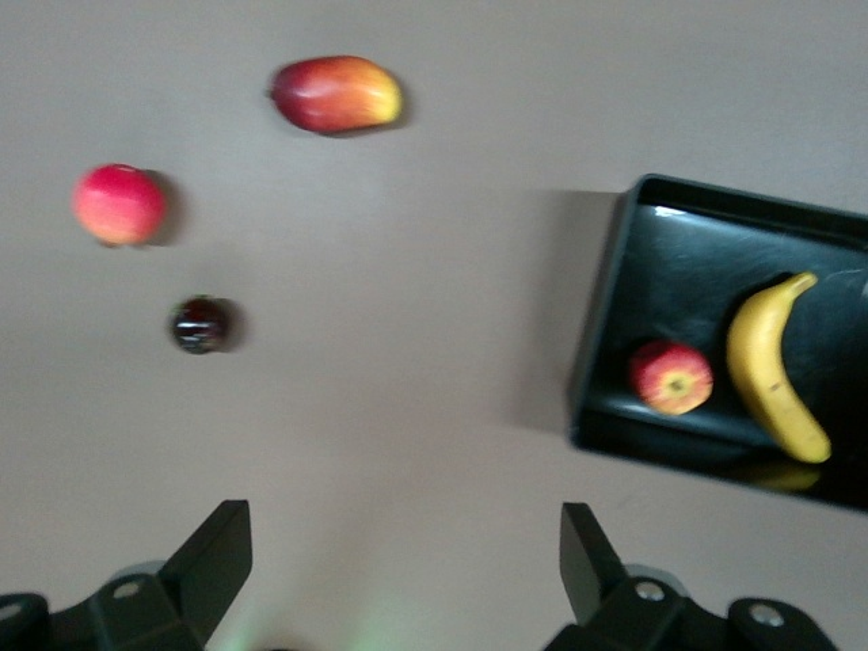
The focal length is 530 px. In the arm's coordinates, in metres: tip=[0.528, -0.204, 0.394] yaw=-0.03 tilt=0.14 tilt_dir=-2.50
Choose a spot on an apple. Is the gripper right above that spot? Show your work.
Apple: pixel (670, 377)
Going straight down, the gripper lands at: (470, 323)
Gap right in the picture ≈ 0.185 m
Gap up in the picture ≈ -0.038 m
Picture right, in the arm's axes = (cos(yaw), sin(yaw)) = (cos(-0.03), sin(-0.03)) = (1.000, -0.030)
Picture up, in the arm's axes = (-sin(yaw), cos(yaw)) = (0.030, 1.000)
Move = gap right * picture right + gap up * picture up = 0.185 * (1.000, -0.030) + (-0.038) * (0.030, 1.000) = (0.184, -0.044) m
New position = tip + move = (0.528, -0.204) + (0.184, -0.044) = (0.712, -0.248) m
Distance to move = sqrt(0.184^2 + (-0.044)^2) = 0.189 m
Lined up (within 0.02 m)? 0.189 >= 0.02, so no
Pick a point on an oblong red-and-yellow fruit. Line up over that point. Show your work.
Oblong red-and-yellow fruit: pixel (335, 94)
Going straight down, the gripper lands at: (470, 323)
Gap right in the picture ≈ -0.118 m
Gap up in the picture ≈ 0.219 m
Picture right, in the arm's axes = (cos(yaw), sin(yaw)) = (cos(-0.03), sin(-0.03)) = (1.000, -0.030)
Picture up, in the arm's axes = (-sin(yaw), cos(yaw)) = (0.030, 1.000)
Move = gap right * picture right + gap up * picture up = -0.118 * (1.000, -0.030) + 0.219 * (0.030, 1.000) = (-0.111, 0.223) m
New position = tip + move = (0.528, -0.204) + (-0.111, 0.223) = (0.417, 0.019) m
Distance to move = sqrt((-0.111)^2 + 0.223^2) = 0.249 m
Lined up to begin with (within 0.02 m)? 0.249 >= 0.02, so no
